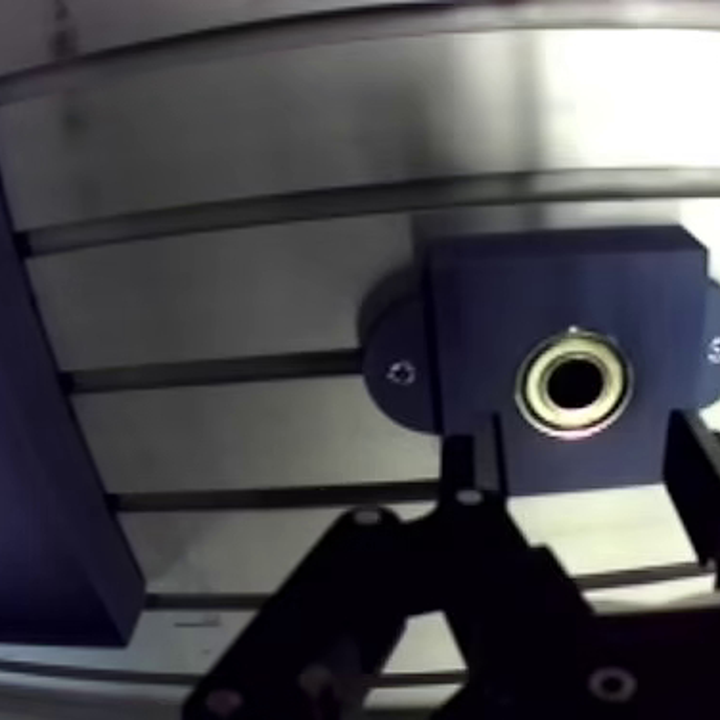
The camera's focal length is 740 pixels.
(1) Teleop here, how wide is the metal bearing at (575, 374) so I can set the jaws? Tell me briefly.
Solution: Best guess: 33 mm.
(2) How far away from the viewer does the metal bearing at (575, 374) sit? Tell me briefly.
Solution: I'd estimate 201 mm.
